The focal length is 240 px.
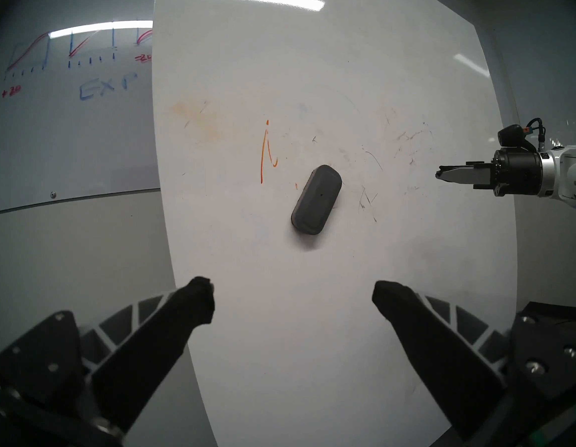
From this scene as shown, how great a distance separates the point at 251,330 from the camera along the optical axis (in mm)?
381

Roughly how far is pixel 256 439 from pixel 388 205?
523 mm

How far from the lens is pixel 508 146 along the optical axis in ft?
1.09

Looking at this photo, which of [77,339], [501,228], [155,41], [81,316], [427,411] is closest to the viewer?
[77,339]

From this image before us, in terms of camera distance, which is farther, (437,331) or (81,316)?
(81,316)

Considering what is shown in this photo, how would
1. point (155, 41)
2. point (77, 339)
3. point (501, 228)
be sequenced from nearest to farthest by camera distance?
point (77, 339)
point (155, 41)
point (501, 228)

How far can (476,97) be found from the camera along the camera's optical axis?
71.0 centimetres

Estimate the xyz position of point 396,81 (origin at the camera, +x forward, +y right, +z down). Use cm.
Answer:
(53.7, 26.1, -34.2)

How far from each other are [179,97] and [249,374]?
443mm

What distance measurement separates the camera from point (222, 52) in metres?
0.37

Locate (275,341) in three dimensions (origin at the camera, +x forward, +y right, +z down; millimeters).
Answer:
(398, -21, 197)

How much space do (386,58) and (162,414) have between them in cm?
106.1

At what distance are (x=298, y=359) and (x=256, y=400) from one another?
9.8cm

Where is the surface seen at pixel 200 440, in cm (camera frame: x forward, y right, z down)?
(58.8, -25.0, 61.3)

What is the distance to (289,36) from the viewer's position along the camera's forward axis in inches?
16.44

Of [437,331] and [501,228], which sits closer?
[437,331]

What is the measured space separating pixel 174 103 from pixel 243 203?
0.18 metres

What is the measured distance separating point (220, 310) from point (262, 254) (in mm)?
106

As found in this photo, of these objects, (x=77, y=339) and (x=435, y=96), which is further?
(x=435, y=96)

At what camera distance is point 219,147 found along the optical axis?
0.36 metres

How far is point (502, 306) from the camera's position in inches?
30.04

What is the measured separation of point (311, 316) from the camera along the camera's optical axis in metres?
0.43

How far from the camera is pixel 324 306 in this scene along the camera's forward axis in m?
0.44
